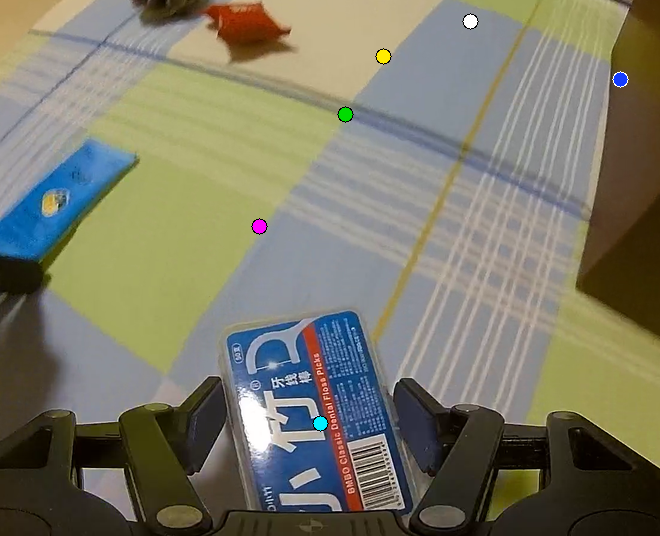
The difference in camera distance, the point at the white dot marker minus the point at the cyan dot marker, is 7.0 inches.
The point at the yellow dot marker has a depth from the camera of 10.8 inches.
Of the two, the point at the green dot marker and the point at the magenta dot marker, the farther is the point at the green dot marker.
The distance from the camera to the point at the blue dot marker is 9.5 inches.
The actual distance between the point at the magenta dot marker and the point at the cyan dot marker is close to 4.6 inches.
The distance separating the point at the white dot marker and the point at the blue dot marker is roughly 4.8 inches.
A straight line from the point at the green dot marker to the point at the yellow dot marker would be 2.5 inches long.
